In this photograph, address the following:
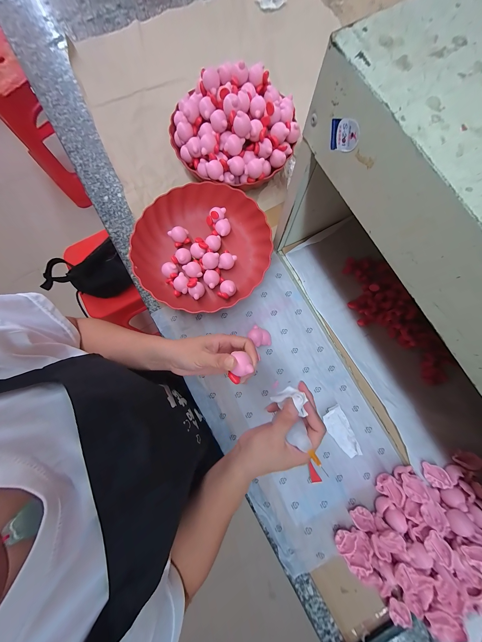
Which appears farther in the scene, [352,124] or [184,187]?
[184,187]

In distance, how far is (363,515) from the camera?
0.329 meters

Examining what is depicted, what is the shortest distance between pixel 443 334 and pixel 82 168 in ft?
2.217

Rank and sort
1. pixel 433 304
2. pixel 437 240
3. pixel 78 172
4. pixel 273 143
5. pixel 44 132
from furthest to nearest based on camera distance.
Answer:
pixel 44 132, pixel 78 172, pixel 273 143, pixel 433 304, pixel 437 240

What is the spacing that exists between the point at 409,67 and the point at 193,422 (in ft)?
1.350

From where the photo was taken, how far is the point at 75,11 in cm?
54.6

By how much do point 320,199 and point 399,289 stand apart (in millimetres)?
201

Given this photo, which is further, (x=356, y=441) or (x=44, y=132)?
(x=44, y=132)

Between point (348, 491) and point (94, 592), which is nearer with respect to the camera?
point (94, 592)

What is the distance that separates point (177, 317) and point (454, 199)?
14.21 inches

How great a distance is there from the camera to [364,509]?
333mm

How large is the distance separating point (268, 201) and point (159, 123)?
0.999ft

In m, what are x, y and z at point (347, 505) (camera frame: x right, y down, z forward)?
(0.170, 0.295, 0.337)

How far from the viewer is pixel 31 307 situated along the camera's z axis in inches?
10.74

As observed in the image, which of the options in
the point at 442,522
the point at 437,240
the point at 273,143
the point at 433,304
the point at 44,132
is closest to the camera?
the point at 437,240

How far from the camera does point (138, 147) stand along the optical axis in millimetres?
461

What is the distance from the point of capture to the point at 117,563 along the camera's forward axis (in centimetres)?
17.4

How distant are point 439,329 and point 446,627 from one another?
17.67 inches

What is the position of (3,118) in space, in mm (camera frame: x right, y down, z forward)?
(-1182, -1009, 1046)

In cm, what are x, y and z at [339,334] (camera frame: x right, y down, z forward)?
(17.3, 2.4, 36.9)

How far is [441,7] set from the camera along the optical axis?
14.0 cm

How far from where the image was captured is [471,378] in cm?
16.6

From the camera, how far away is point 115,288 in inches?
25.74
